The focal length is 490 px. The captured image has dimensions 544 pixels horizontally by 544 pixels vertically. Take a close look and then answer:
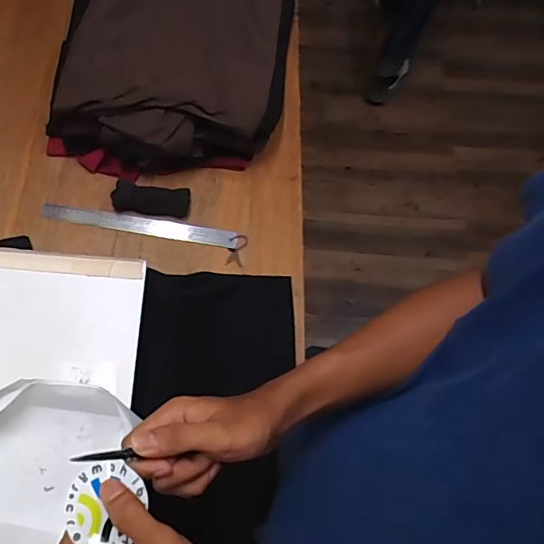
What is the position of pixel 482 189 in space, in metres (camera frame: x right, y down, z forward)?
(0.709, -0.285, 1.927)

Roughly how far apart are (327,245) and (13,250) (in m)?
1.277

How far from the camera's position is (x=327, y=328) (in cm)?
158.3

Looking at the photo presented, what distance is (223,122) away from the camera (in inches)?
29.79

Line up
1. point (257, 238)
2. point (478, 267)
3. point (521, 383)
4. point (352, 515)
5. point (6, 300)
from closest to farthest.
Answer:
point (521, 383)
point (352, 515)
point (6, 300)
point (257, 238)
point (478, 267)

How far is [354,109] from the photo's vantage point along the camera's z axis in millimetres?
1953

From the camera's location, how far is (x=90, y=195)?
2.575 ft

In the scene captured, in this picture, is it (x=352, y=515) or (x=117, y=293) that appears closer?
(x=352, y=515)

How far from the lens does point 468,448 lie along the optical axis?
0.351 metres

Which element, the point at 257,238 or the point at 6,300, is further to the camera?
the point at 257,238

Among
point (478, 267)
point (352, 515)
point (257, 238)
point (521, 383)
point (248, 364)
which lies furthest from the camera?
point (478, 267)

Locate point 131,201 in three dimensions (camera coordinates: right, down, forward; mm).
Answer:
(-235, -115, 782)

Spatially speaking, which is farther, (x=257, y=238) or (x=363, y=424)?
(x=257, y=238)

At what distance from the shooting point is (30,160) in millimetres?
789

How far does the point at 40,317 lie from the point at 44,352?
4.4cm

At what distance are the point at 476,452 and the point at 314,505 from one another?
0.157 metres

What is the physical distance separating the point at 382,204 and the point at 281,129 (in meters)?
0.979

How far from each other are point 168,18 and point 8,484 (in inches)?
29.59

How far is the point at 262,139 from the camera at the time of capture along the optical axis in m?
0.818

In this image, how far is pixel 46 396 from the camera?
1.539ft

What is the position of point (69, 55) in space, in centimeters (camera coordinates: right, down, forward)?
(-32.0, -34.1, 73.2)

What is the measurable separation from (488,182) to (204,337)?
1545 mm

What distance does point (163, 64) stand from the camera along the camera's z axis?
2.511 ft
